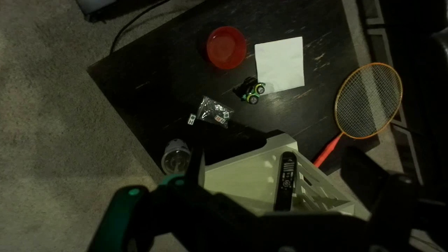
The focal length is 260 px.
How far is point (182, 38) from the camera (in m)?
0.773
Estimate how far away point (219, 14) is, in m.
0.773
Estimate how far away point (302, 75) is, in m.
0.897
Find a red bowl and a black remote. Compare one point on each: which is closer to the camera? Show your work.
Red bowl: pixel (226, 48), depth ≈ 80.5 cm
Black remote: pixel (287, 178), depth ≈ 89.0 cm
Compare the depths: 80.5 < 89.0
Closer to the camera: red bowl
